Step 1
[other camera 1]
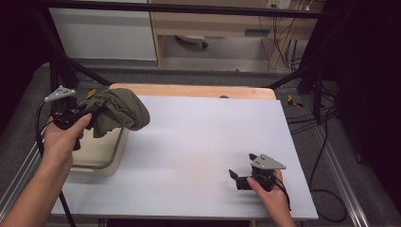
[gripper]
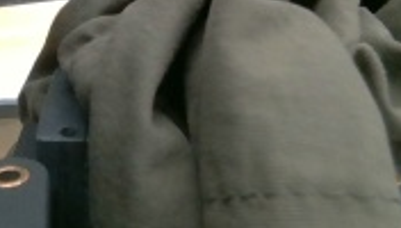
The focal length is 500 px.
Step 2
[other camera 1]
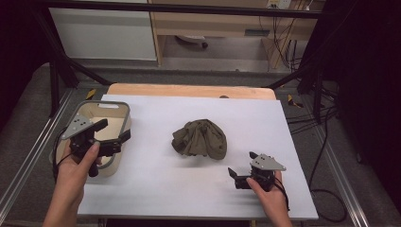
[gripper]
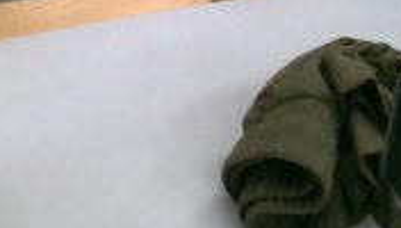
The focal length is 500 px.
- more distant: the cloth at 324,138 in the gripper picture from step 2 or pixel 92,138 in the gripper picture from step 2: pixel 92,138 in the gripper picture from step 2
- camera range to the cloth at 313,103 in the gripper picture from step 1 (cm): 6.7
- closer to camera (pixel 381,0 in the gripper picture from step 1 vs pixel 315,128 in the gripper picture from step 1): pixel 315,128 in the gripper picture from step 1
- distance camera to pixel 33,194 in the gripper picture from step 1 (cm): 6.7
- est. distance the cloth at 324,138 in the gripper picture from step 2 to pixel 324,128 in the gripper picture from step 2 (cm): 0.7
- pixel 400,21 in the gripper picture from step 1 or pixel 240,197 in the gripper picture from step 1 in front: pixel 240,197 in the gripper picture from step 1
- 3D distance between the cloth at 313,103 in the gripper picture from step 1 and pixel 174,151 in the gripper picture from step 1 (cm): 2.0
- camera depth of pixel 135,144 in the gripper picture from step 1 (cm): 7.2
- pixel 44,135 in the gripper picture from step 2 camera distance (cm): 36.1
